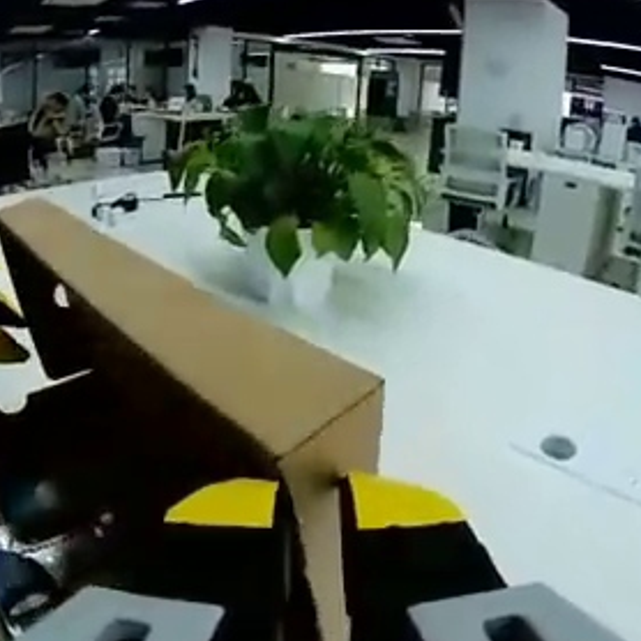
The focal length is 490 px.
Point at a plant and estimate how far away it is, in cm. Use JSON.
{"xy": [277, 176], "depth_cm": 62.6}
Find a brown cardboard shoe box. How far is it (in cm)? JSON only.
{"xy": [130, 441], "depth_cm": 35.8}
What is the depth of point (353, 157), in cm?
65.1
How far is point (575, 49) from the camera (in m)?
5.44
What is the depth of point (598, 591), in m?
0.26
